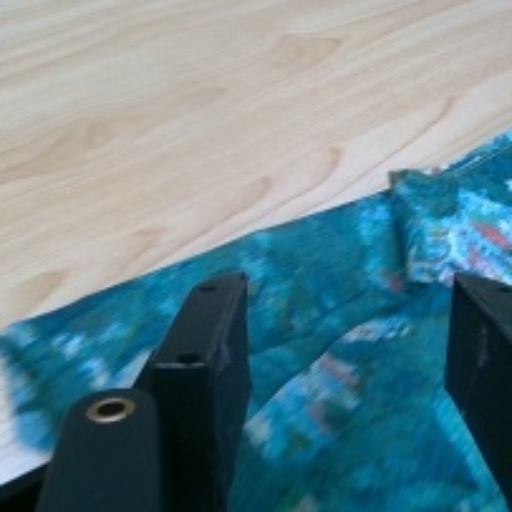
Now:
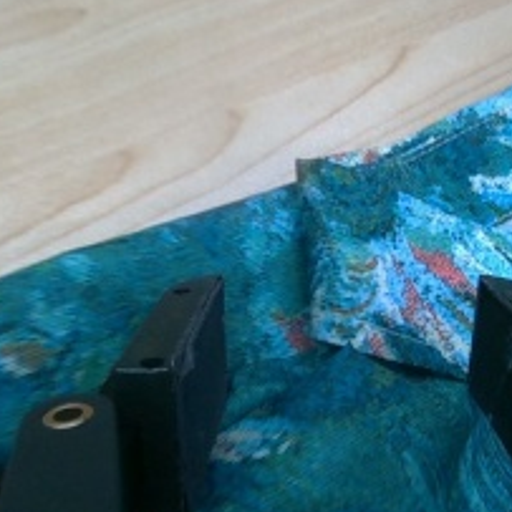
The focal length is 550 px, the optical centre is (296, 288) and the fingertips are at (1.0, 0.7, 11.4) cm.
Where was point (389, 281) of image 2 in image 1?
[458, 243]
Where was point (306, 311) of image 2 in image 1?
[402, 269]
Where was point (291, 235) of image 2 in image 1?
[388, 221]
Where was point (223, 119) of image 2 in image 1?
[327, 155]
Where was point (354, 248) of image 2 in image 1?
[433, 222]
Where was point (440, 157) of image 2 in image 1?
[484, 170]
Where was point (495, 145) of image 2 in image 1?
out of view
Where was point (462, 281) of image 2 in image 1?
[507, 243]
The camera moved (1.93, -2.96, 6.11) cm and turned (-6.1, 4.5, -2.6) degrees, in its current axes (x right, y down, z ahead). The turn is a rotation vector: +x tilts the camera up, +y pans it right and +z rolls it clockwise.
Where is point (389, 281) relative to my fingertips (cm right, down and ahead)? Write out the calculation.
Match in image 1: (458, 243)
Lens distortion: small
With the camera's turn undone = (458, 243) rotated by (6.1, -4.5, 2.6) degrees = (417, 191)
Disparity in y = 191 - 281 = -90 px
Pixels from centre = 191 - 288 = -97 px
Depth = (focal length * move down - pixels from centre * move ahead) / disparity = (550 * (-2.96) - (-97) * 6.11) / (-90) = (-1628 - (-592.67)) / (-90) = -1035.33 / (-90) = 11.5 cm
Right of the camera = (x - centre x) * depth / focal length = (389 - 296) * 11.5 / 550 = 1.9 cm
Down from the camera = (y - centre y) * depth / focal length = (281 - 288) * 11.5 / 550 = -0.1 cm
From the fingertips = (right, down, depth) - fingertips = (1.9, -0.1, 11.5) - (1.0, 0.7, 11.4) = (0.9, -0.8, 0.1) cm
Would the fingertips close on that exact spot? maybe
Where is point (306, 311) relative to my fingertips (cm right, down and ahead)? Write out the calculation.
Match in image 1: (402, 269)
Lens distortion: small
With the camera's turn undone = (402, 269) rotated by (6.1, -4.5, 2.6) degrees = (361, 214)
Disparity in y = 214 - 311 = -97 px
Pixels from centre = 214 - 288 = -74 px
Depth = (focal length * move down - pixels from centre * move ahead) / disparity = (550 * (-2.96) - (-74) * 6.11) / (-97) = (-1628 - (-452.14)) / (-97) = -1175.86 / (-97) = 12.1 cm
Right of the camera = (x - centre x) * depth / focal length = (306 - 296) * 12.1 / 550 = 0.2 cm
Down from the camera = (y - centre y) * depth / focal length = (311 - 288) * 12.1 / 550 = 0.5 cm
From the fingertips = (right, down, depth) - fingertips = (0.2, 0.5, 12.1) - (1.0, 0.7, 11.4) = (-0.8, -0.2, 0.7) cm
Would the fingertips close on that exact spot? maybe
